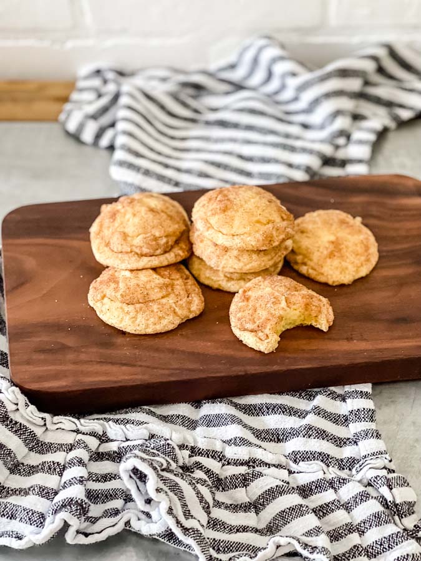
How much length does the snickerdoodle cookie at column 145, row 298 have? In meters, please. Digits only. -> 0.083
Looking at this photo, what's the depth of the snickerdoodle cookie at column 145, row 298? In meters, please. Digits only. -> 0.766
